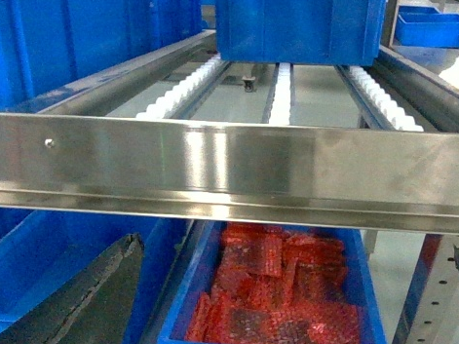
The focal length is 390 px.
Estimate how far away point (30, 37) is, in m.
0.43
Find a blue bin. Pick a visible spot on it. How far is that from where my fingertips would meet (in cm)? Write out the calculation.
Where the fingertips would meet: pixel (296, 245), depth ≈ 10.1 cm
Blue bin: pixel (315, 19), depth ≈ 76.3 cm
Ahead = object depth − fingertip depth = 76.3 − 10.1 = 66.2 cm
Right of the fingertips ≈ 9.6 cm
Down from the fingertips ≈ -29.4 cm
Straight-line distance = √(ahead² + right² + down²) = √(66.2² + 9.6² + (-29.4)²) = 73.1 cm
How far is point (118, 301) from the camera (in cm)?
8.5
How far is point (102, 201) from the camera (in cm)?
38.0
